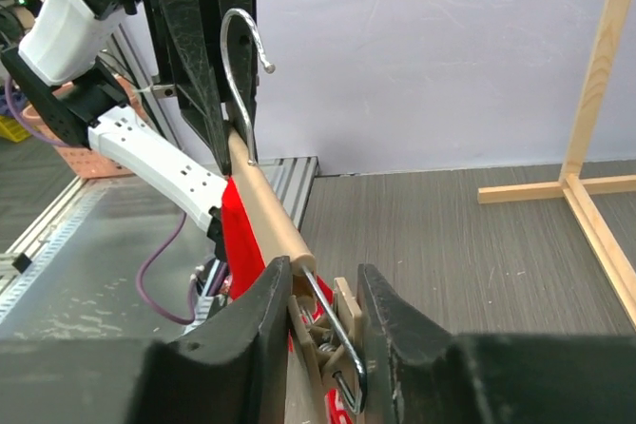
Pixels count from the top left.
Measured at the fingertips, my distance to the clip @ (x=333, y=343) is 3.1 cm.
